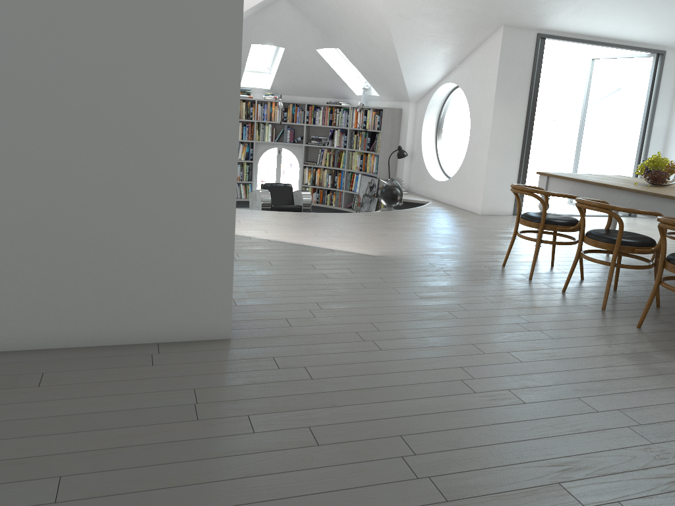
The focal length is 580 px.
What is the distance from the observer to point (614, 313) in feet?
13.0

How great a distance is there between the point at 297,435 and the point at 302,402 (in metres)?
0.25

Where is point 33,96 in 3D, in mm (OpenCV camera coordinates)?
(-1314, -600, 2524)

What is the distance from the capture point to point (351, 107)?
34.7 feet

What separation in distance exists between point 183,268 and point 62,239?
56 cm

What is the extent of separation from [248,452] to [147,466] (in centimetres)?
34

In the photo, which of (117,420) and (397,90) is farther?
(397,90)

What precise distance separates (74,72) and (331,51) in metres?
7.99

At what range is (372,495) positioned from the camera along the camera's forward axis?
1.87m

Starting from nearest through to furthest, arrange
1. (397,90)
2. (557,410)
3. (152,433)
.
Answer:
(152,433) → (557,410) → (397,90)

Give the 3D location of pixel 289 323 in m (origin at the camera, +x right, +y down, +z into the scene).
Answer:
(-0.27, 0.50, 3.33)

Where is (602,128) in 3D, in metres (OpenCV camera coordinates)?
(12.34, -4.98, 27.24)

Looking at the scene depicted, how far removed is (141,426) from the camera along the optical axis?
85.4 inches

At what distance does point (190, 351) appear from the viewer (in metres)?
2.86

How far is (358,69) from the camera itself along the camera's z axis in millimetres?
9771

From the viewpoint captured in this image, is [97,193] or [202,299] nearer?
[97,193]

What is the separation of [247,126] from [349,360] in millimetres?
8630

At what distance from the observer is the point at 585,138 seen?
27.7 m

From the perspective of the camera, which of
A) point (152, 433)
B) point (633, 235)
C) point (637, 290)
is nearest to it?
point (152, 433)

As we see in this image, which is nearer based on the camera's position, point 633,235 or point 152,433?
point 152,433

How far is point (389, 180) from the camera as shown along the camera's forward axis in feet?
27.5

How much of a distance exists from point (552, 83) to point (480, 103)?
16.0m

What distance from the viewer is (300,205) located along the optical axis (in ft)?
30.3
